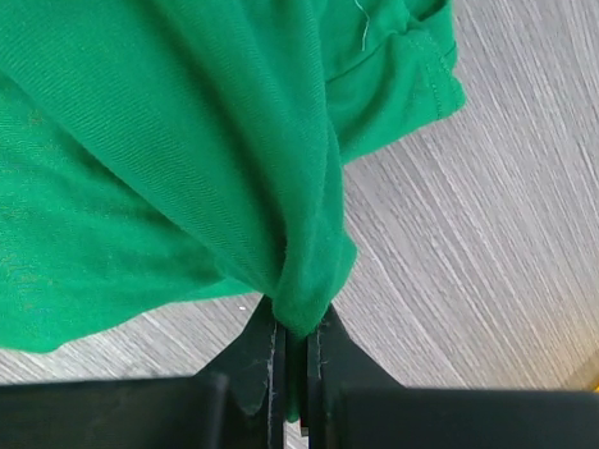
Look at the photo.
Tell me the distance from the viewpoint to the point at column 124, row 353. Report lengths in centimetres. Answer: The point at column 124, row 353 sits about 21.6 cm away.
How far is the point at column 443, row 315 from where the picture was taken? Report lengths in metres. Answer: 0.283 m.
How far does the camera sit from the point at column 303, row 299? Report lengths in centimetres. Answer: Depth: 10.6 cm.
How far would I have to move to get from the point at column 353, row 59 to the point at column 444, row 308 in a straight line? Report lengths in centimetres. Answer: The distance is about 15.3 cm.
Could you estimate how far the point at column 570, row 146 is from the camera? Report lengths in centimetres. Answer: About 28.8 cm.
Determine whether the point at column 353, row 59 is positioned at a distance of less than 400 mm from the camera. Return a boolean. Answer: True
